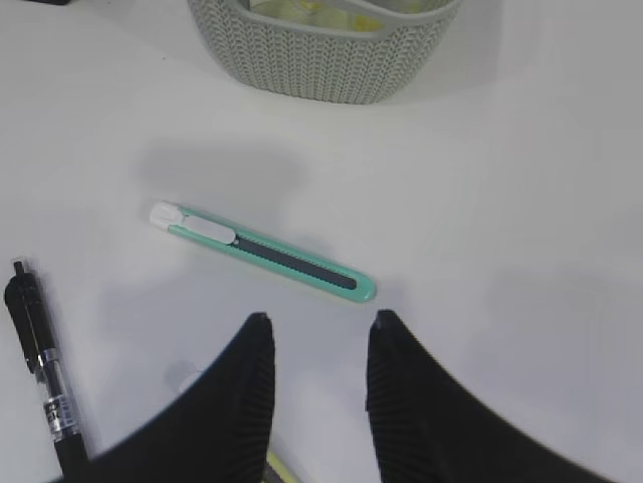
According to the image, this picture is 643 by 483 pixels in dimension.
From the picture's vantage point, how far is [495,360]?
26.2cm

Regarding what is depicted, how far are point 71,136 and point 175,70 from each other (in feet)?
0.243

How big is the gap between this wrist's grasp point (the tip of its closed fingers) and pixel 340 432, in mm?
147

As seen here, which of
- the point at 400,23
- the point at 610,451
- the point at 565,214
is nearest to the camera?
the point at 400,23

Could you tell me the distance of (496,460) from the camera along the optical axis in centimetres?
6.3

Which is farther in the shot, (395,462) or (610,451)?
(610,451)

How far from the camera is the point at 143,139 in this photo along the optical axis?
0.297m

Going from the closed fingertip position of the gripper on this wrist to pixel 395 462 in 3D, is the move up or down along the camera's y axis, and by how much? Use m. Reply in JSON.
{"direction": "down", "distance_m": 0.018}

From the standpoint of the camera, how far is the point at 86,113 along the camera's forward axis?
0.301 meters

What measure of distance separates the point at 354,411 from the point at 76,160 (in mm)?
210

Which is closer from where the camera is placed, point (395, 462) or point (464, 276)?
point (395, 462)

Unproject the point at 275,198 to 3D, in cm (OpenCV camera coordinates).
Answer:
(-2.8, -1.4, 28.8)

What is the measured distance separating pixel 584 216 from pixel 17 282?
12.39 inches

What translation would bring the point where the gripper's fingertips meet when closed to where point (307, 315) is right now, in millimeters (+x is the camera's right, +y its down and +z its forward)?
(-7, 25, 143)

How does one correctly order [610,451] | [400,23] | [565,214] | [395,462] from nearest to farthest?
[395,462] → [400,23] → [610,451] → [565,214]

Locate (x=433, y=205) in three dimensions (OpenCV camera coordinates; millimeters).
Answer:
(65, -10, 292)

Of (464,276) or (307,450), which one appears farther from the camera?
(464,276)

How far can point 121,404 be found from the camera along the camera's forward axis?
9.61 inches

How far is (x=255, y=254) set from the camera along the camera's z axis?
10.52 inches

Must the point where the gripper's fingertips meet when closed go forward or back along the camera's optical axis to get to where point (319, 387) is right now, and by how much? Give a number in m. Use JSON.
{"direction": "forward", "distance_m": 0.131}

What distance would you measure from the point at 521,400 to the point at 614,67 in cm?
23.1

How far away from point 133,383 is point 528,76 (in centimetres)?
30.2

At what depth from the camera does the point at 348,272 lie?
0.883 ft

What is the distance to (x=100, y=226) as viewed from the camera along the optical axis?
0.276 meters

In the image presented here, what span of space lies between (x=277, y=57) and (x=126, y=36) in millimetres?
123

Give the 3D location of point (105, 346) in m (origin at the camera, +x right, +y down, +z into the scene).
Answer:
(-0.111, 0.063, 0.253)

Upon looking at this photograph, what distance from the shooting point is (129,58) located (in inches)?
12.48
